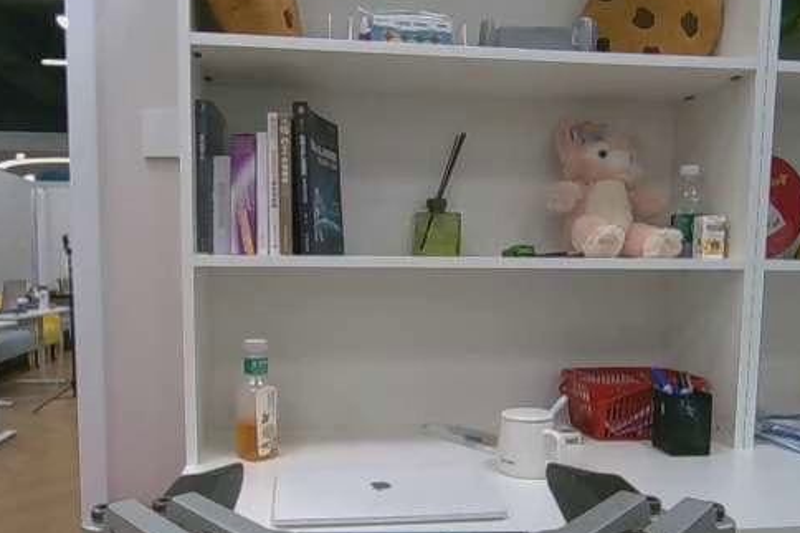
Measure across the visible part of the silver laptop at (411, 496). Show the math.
Actual size ≈ 31.1 cm
Edges: (275, 496), (500, 496)
Apparent size = 500 - 275 = 225 px
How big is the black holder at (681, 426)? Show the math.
Actual size ≈ 10.9 cm
Edges: (680, 456), (683, 395)
Apparent size = sqrt((683 - 680)^2 + (456 - 395)^2) = 61 px
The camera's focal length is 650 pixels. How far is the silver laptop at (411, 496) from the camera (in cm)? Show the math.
Depth = focal length * actual size / apparent size = 650 * 31.1 / 225 = 89.8 cm
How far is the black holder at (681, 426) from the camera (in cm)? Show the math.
Depth = focal length * actual size / apparent size = 650 * 10.9 / 61 = 116.1 cm
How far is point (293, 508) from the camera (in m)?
0.858
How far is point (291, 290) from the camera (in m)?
1.305
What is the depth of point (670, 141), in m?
1.360
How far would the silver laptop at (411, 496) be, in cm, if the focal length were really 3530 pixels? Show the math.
Depth = focal length * actual size / apparent size = 3530 * 31.1 / 225 = 487.9 cm
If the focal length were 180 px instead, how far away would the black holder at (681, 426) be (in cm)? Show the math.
Depth = focal length * actual size / apparent size = 180 * 10.9 / 61 = 32.2 cm
